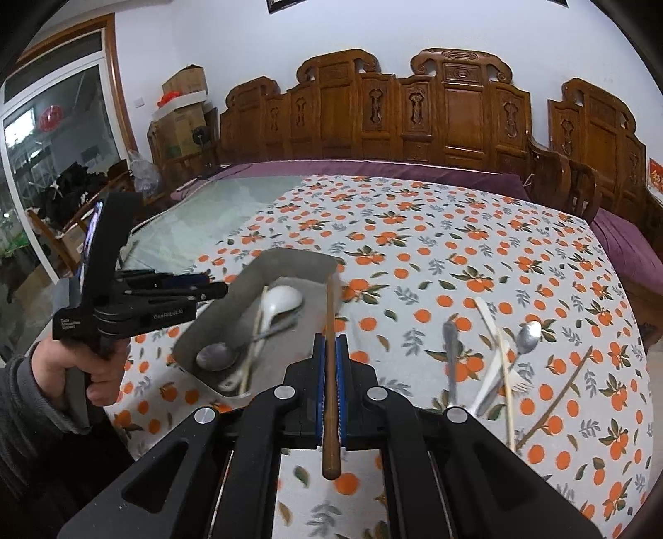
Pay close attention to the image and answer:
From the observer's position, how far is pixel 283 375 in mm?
256

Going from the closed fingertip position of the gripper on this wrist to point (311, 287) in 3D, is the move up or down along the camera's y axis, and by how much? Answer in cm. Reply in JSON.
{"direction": "up", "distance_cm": 2.6}

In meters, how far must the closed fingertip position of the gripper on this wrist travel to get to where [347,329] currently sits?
0.170

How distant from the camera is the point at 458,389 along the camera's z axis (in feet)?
0.702

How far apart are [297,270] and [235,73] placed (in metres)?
1.980

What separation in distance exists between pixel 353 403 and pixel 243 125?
2007 millimetres

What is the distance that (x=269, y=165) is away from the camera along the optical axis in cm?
145.9

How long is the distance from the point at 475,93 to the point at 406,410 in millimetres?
1376

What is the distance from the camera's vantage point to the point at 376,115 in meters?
1.133

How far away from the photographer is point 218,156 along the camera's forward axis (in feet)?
5.889

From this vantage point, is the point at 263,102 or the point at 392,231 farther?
the point at 263,102

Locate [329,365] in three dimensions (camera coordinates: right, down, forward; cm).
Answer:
(0.0, 3.6, 10.4)

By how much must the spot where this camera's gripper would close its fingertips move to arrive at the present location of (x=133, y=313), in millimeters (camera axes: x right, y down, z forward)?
(-133, -14, 5)

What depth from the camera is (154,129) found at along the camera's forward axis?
139.6cm

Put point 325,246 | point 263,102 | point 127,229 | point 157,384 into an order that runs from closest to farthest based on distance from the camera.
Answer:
point 127,229 < point 157,384 < point 325,246 < point 263,102

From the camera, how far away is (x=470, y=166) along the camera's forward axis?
1005mm

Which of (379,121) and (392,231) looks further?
(379,121)

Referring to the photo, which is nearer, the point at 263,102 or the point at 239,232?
the point at 239,232

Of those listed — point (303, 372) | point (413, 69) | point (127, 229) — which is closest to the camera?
point (303, 372)

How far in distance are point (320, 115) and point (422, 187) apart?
103.8 cm

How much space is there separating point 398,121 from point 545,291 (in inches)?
45.83

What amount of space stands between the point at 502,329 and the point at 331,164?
120.0 cm

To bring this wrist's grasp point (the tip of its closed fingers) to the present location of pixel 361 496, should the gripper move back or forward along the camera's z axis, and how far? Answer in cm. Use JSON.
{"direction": "forward", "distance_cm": 2.4}

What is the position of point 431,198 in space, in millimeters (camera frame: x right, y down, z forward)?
(234, -187, 537)

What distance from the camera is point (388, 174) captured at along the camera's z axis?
1.003m

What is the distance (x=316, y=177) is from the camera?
743 mm

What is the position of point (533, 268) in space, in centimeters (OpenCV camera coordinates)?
(33.3, -2.0, 32.0)
